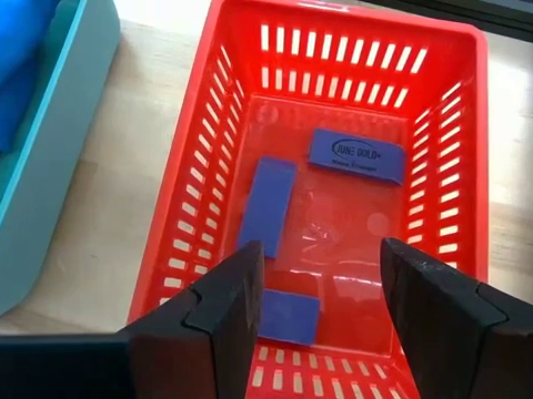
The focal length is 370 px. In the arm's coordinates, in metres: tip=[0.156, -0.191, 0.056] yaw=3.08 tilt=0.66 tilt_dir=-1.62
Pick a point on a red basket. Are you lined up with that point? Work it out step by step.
Red basket: pixel (463, 34)
Where the gripper would land if it went straight down: (317, 279)
Gap right in the picture ≈ 0.060 m
Gap up in the picture ≈ 0.097 m
Picture right, in the arm's axes = (cos(yaw), sin(yaw)) = (cos(3.08), sin(3.08)) = (-0.998, 0.062)
Picture up, in the arm's axes = (-sin(yaw), cos(yaw)) = (-0.062, -0.998)
Move = gap right × picture right + gap up × picture up = 0.060 × (-0.998, 0.062) + 0.097 × (-0.062, -0.998) = (-0.066, -0.093) m
Goal = tip + move = (0.156, -0.191) + (-0.066, -0.093) = (0.090, -0.284) m
Length of the move = √((-0.066)² + (-0.093)²) = 0.114 m
Lined up (within 0.02 m)? 0.114 ≥ 0.02, so no
